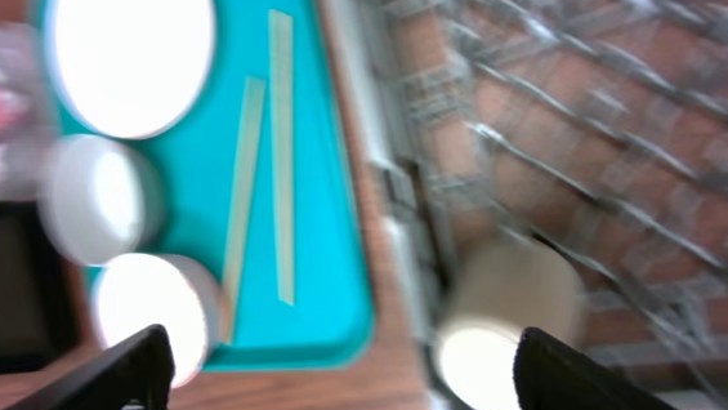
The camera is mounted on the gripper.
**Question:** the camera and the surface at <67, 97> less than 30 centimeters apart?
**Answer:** Nope.

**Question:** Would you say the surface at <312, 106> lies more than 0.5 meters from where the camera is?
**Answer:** Nope.

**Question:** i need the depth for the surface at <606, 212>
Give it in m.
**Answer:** Maybe 0.276 meters.

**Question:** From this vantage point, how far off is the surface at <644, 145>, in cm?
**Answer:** It's about 26.6 centimeters away.

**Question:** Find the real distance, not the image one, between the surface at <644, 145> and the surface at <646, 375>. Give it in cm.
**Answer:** It comes to 14.3 centimeters.

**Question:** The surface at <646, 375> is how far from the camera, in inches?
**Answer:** That's 10.5 inches.

